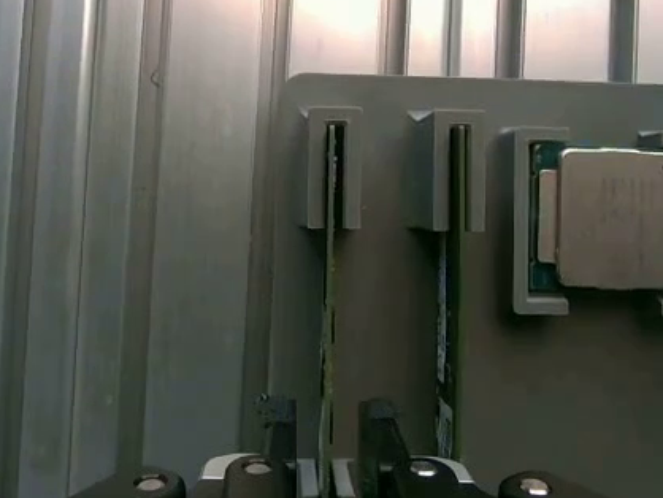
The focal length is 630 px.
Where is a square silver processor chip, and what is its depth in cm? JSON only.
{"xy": [617, 213], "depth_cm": 19.0}
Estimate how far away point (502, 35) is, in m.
0.215
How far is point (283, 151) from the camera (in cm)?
20.6
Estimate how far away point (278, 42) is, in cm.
21.1
